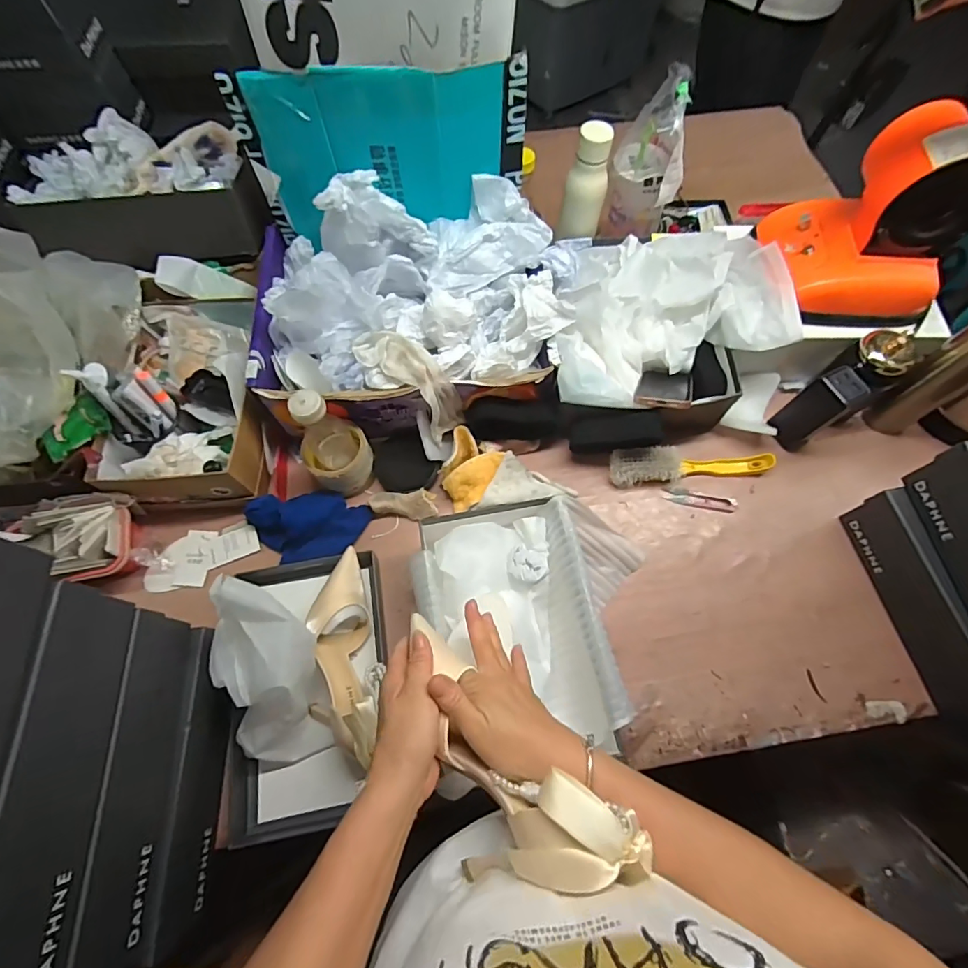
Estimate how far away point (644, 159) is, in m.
0.680
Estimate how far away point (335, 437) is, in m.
0.601
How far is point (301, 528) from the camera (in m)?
0.654
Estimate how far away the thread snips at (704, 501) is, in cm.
70.6
